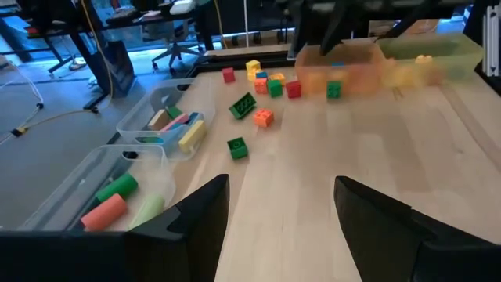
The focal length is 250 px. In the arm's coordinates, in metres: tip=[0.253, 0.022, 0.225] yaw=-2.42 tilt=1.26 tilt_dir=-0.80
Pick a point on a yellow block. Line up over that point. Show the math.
Yellow block: pixel (196, 133)
Where the gripper would land: below the picture
Offset right in the picture ≈ -0.157 m
Offset up in the picture ≈ 0.342 m
Picture right, in the arm's axes = (cos(yaw), sin(yaw)) = (cos(-2.42), sin(-2.42)) = (-0.751, -0.661)
Picture up, in the arm's axes = (-sin(yaw), cos(yaw)) = (0.661, -0.751)
Move = offset right × picture right + offset up × picture up = -0.157 × (-0.751, -0.661) + 0.342 × (0.661, -0.751) = (0.344, -0.153) m
Target = tip + move = (0.253, 0.022) + (0.344, -0.153) = (0.597, -0.131) m
Distance to move = √(0.344² + (-0.153)²) = 0.376 m
Lined up before the move (within 0.02 m)? 0.376 ≥ 0.02, so no
